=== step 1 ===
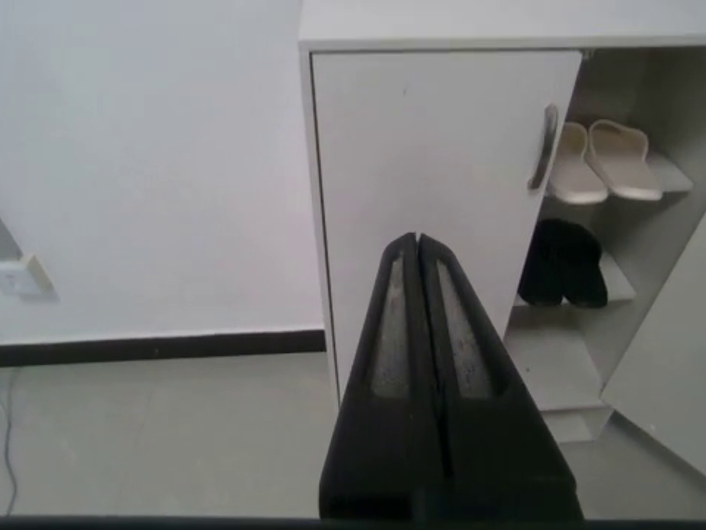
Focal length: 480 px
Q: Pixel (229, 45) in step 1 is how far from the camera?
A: 25 in
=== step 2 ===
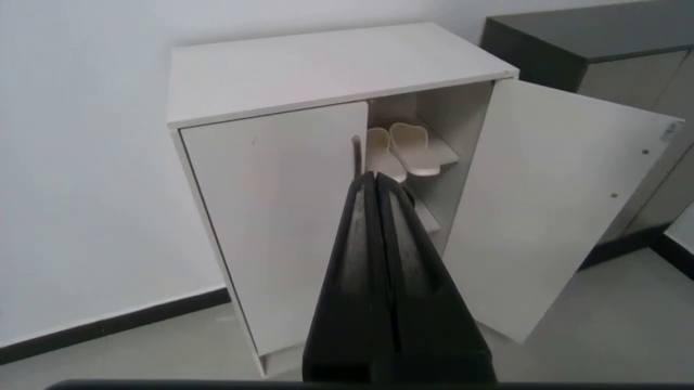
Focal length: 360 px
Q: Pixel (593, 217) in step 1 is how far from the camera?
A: 32 in
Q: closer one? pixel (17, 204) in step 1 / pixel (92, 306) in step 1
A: Pixel (17, 204) in step 1
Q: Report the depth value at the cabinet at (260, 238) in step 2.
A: 21 in
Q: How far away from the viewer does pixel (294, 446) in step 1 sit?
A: 35 in
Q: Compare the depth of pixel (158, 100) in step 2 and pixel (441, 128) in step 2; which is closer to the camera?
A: Pixel (158, 100) in step 2
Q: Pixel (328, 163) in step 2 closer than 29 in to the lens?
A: Yes
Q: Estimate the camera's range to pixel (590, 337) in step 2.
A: 39 in
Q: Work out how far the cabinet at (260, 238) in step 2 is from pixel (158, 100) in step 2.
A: 12 in
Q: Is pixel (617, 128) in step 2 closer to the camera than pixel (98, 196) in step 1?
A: Yes
